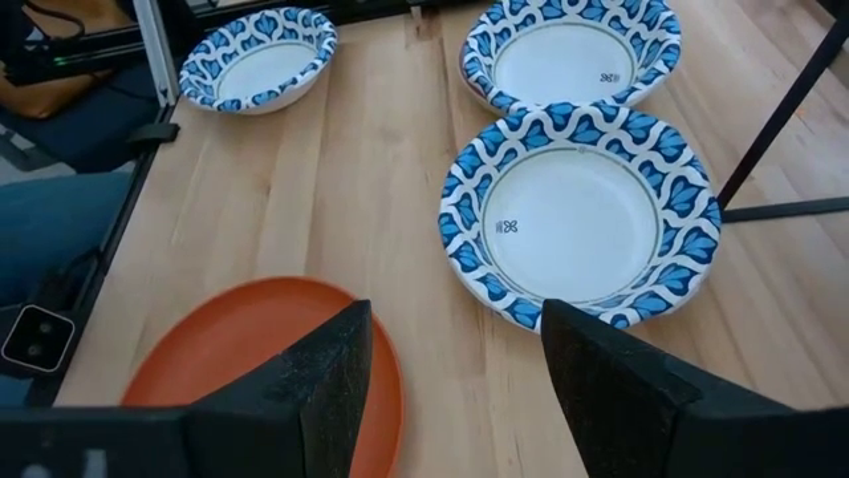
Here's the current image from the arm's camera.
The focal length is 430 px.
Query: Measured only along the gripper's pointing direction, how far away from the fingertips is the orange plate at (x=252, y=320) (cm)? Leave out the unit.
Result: 18.8
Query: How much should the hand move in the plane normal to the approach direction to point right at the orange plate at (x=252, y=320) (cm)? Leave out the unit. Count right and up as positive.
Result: -13.9, -11.4
